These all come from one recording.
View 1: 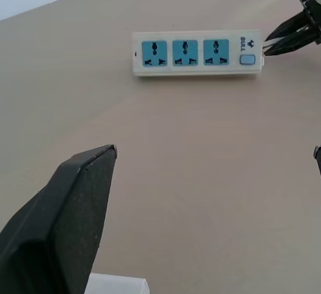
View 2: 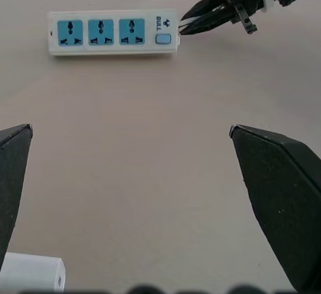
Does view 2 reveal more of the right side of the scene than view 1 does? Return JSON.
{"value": "yes"}
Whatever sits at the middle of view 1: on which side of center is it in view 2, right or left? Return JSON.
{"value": "left"}
